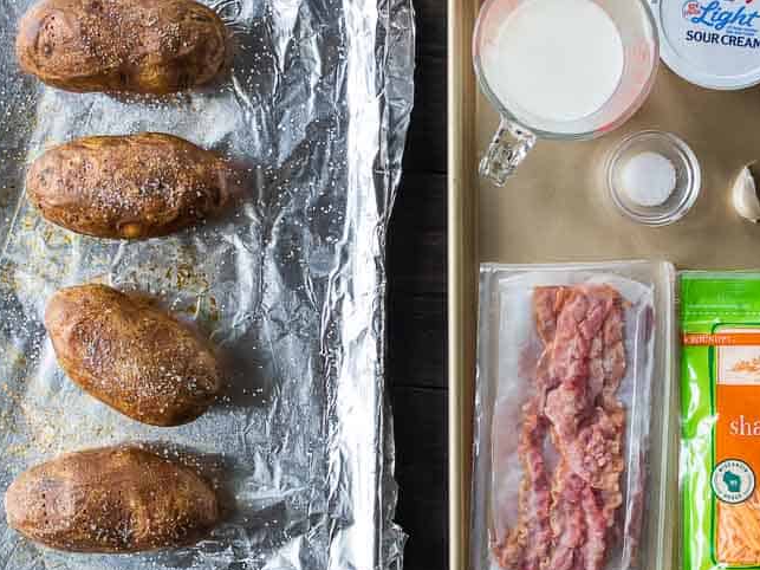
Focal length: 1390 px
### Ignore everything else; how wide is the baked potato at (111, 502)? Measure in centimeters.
6.6 cm

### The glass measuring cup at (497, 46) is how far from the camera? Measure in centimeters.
84.3 cm

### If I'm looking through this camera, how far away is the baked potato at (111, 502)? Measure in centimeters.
87.6 cm

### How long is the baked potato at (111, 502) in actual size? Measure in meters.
0.135 m

